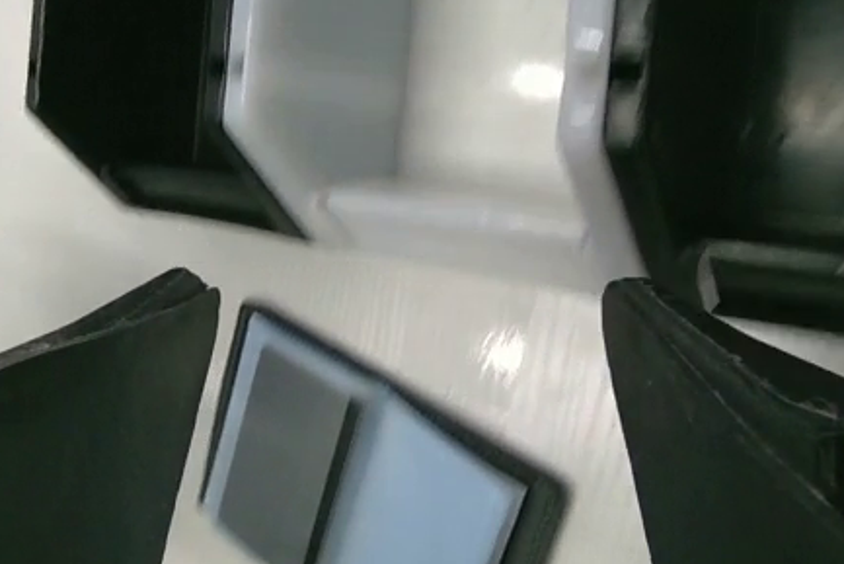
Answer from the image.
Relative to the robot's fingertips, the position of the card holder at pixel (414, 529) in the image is lower.
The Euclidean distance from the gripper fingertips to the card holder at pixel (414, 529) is 15.5 centimetres.
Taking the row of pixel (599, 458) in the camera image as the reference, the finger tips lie above it.
